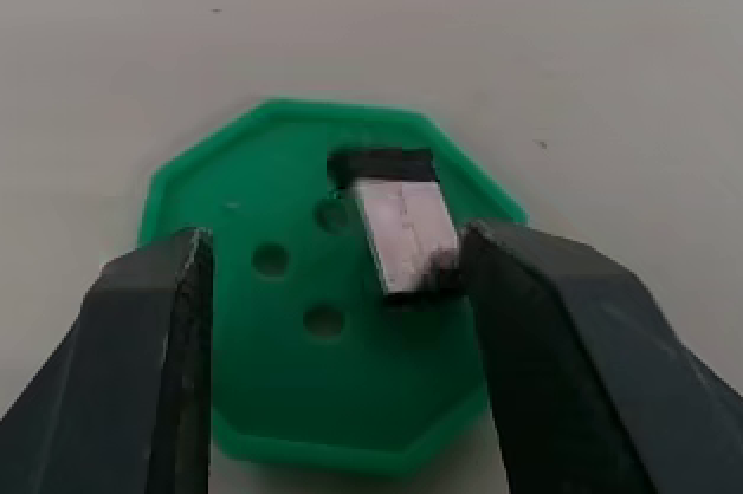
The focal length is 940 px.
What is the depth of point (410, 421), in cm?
9.8
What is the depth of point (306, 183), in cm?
11.6
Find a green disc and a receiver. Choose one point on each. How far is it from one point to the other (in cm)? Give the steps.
Green disc: at (322, 306), depth ≈ 10.7 cm
Receiver: at (405, 239), depth ≈ 10.5 cm
Difference across the image ≈ 1.2 cm
Depth difference = 10.7 - 10.5 = 0.2 cm
Straight-line distance = √(difference across the image² + depth difference²) = √(1.2² + 0.2²) = 1.2 cm
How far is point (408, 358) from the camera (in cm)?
10.2
